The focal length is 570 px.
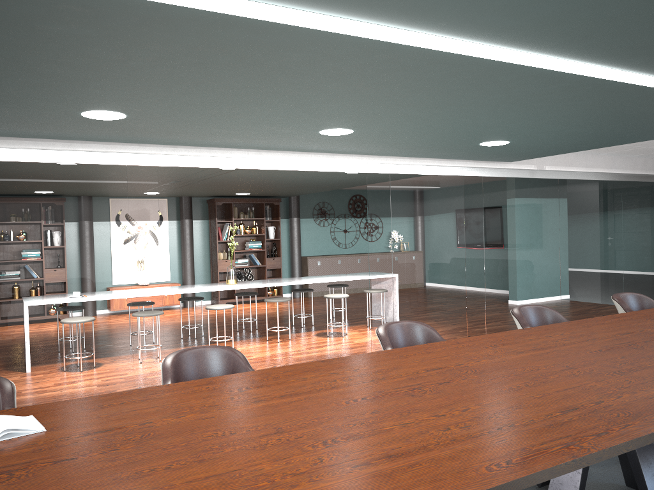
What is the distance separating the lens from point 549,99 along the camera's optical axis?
3.25 metres

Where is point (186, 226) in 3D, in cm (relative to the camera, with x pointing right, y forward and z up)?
(-256, 1034, 34)

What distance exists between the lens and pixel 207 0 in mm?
1712

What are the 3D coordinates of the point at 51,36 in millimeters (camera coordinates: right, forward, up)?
(-984, 2022, 745)

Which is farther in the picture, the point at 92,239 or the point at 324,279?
the point at 324,279

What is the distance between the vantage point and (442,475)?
1374 millimetres

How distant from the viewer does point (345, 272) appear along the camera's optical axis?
11824 millimetres

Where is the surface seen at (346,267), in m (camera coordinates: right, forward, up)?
(0.41, 11.84, -0.46)

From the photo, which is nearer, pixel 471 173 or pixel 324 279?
pixel 471 173

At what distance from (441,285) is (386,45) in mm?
4127

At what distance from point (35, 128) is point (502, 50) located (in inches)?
116

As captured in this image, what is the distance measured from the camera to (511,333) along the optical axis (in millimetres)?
3183

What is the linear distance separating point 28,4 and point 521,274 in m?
5.95

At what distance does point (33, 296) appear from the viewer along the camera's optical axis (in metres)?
4.13

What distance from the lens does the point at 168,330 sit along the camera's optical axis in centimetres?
787

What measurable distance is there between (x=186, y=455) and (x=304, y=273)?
392 inches

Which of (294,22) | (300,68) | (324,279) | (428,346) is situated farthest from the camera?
(324,279)

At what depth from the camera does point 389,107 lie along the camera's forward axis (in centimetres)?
335

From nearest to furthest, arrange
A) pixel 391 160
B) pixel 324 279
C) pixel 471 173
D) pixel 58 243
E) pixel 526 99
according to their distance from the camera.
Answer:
pixel 526 99, pixel 58 243, pixel 391 160, pixel 471 173, pixel 324 279

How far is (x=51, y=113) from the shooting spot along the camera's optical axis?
3258 millimetres

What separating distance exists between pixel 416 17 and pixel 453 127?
221 centimetres

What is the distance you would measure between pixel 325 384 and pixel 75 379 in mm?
2824

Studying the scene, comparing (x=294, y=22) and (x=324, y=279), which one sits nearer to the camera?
(x=294, y=22)
